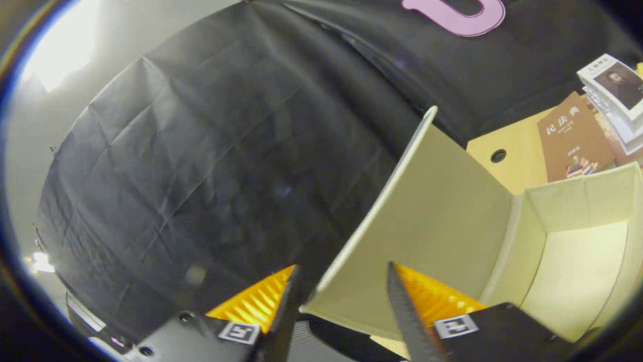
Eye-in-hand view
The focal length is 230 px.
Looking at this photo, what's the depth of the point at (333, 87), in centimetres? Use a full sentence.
The point at (333, 87) sits 80.1 cm from the camera.
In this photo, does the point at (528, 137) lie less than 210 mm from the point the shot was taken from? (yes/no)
No
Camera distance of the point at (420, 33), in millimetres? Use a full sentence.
The depth of the point at (420, 33) is 623 mm.
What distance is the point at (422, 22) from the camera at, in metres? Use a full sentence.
From where the picture was taken, the point at (422, 22) is about 0.577 m away.
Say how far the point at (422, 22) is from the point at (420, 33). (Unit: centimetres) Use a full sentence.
A straight line from the point at (422, 22) to the point at (420, 33) would be 5.4 cm long.
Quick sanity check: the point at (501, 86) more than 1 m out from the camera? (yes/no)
No
